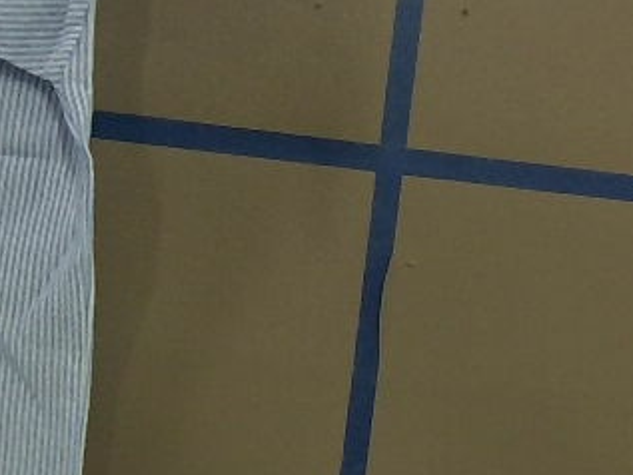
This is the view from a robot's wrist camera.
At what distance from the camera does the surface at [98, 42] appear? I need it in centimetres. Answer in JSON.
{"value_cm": 33.5}
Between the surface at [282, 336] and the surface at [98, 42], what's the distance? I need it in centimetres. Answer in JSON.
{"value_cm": 12.4}
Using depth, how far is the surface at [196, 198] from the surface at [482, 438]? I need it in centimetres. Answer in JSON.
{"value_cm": 14.0}
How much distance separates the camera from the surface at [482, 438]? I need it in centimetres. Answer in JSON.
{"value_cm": 34.6}
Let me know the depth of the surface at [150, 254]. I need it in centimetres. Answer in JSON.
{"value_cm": 33.5}
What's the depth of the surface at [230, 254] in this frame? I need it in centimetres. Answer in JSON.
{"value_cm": 33.8}
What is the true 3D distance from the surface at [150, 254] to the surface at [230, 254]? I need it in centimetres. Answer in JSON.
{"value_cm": 2.9}
